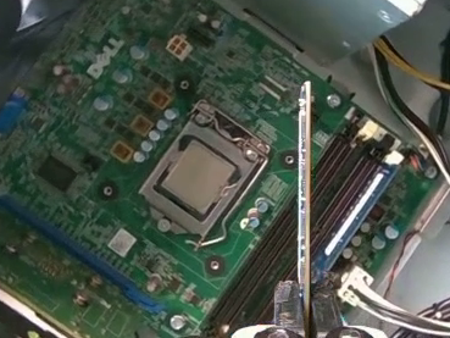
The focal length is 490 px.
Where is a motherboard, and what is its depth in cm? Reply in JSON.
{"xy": [121, 200], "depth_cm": 27.8}
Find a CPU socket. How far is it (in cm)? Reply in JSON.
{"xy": [210, 166], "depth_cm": 27.6}
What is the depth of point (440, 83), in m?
0.25
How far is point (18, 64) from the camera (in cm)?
22.5
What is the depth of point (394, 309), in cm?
24.4
